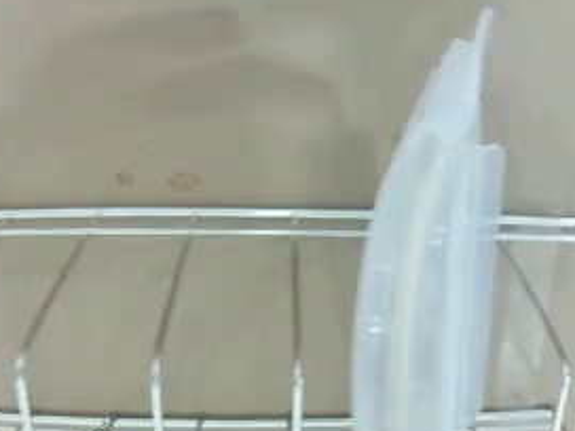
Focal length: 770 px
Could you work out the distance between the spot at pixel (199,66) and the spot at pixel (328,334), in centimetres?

11.3

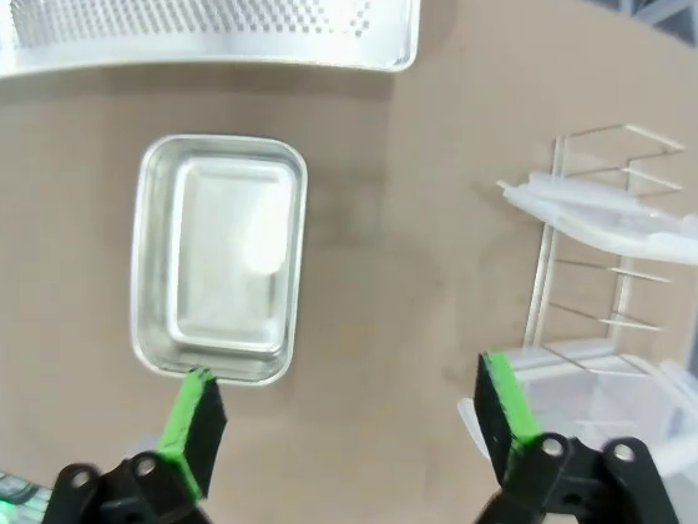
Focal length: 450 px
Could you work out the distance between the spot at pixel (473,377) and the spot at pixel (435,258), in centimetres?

11.1

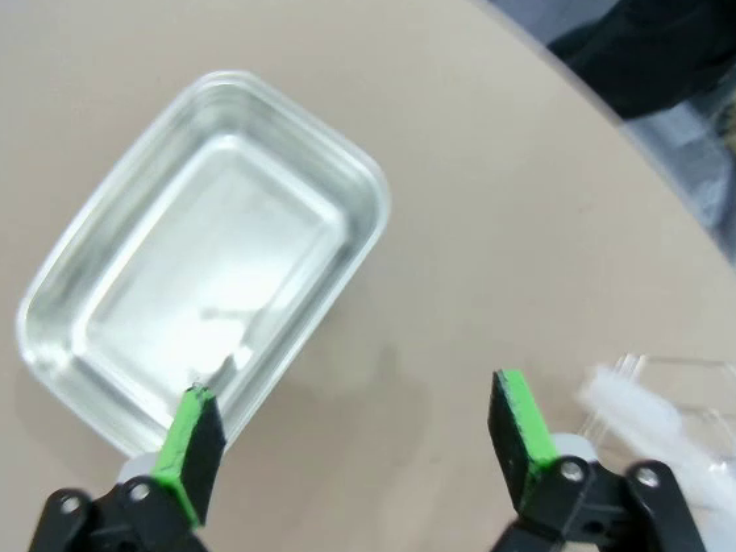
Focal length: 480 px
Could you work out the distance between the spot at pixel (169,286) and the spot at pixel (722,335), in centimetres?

46.0

